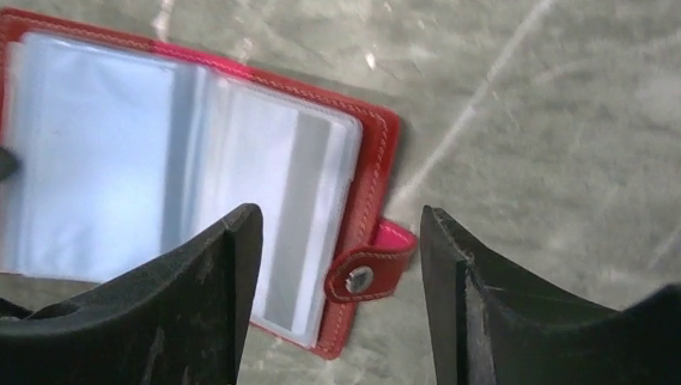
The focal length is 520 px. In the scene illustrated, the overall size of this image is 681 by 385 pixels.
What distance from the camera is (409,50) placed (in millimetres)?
171

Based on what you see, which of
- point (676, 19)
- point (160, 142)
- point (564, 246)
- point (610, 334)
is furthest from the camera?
point (160, 142)

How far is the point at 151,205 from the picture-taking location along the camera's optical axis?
0.689 feet

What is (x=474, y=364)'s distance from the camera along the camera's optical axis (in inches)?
3.17

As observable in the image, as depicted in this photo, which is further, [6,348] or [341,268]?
[341,268]

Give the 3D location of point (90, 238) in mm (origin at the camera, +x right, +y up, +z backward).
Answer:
(-101, -18, -214)

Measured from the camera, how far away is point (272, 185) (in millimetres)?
200

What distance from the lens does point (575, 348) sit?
0.046m

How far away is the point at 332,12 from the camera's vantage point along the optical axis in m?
0.176

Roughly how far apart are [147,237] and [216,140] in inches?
1.96

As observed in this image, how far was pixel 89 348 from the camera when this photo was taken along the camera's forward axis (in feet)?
0.194

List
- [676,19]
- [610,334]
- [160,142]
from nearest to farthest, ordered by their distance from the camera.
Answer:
[610,334] < [676,19] < [160,142]

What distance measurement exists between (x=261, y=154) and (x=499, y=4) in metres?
0.100

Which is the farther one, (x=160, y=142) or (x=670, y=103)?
(x=160, y=142)

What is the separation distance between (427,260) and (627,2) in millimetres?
98

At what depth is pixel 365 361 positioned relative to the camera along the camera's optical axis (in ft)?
0.707

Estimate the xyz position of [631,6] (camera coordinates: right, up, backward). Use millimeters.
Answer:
(86, 55, -146)

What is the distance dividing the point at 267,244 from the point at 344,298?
0.045m

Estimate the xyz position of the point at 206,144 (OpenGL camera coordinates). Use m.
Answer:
(-0.052, 0.019, -0.204)

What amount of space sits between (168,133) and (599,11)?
0.156 meters

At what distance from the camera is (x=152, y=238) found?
215 millimetres

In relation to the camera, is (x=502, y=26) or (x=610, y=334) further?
(x=502, y=26)
